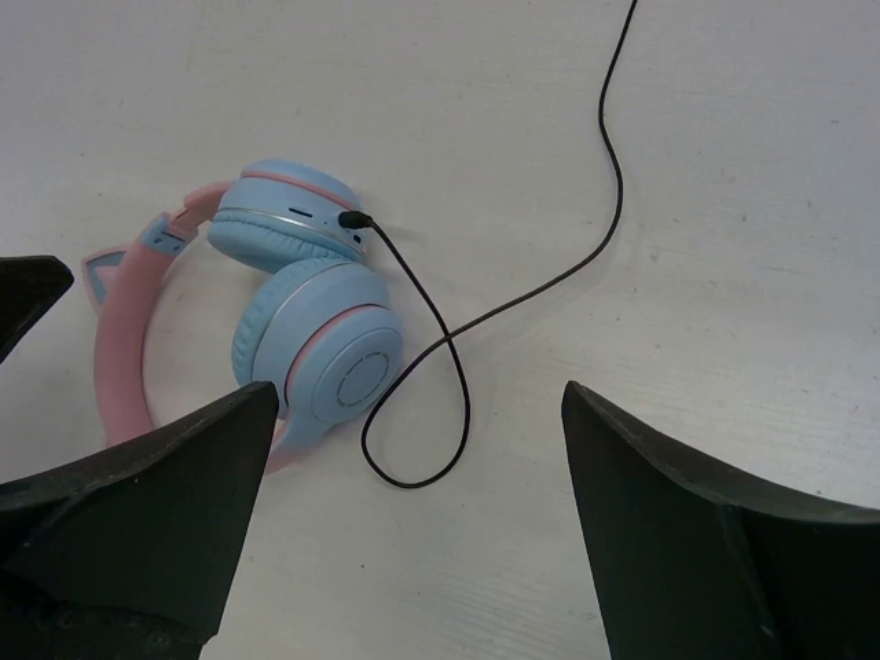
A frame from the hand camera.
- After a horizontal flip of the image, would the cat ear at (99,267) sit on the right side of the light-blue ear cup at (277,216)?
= yes
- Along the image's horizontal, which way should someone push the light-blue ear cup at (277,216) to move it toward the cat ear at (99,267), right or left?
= left
